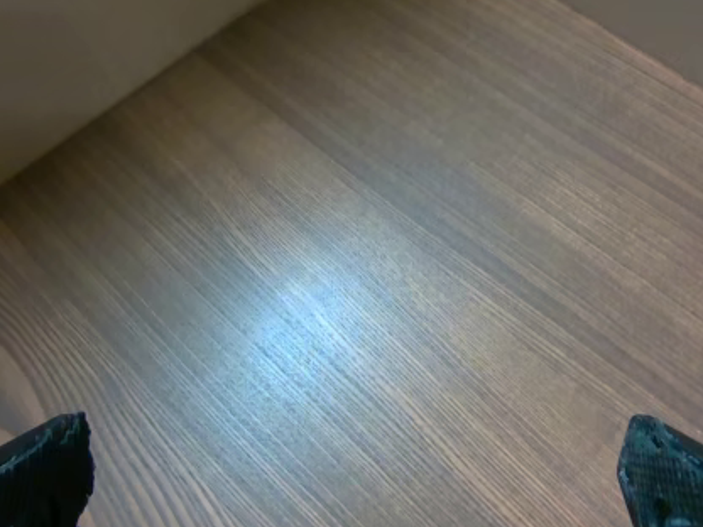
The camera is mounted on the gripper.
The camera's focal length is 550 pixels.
- From the camera, how far is the point at (566,347)? (Unit: cm) Answer in a sentence.
- I'd say 38.9cm.
- distance from the point at (543,375) to the point at (506,21)? (Unit: cm) Tell me briefly.
- Roughly 34.0cm in a straight line.
- Quick one: depth of the point at (274,97)? (Unit: cm) Answer in a sentence.
- That's 49.6cm.
- I'm wondering how far the point at (294,426) is from the point at (274,97). (Unit: cm) Answer in a sentence.
- I'd say 28.9cm.
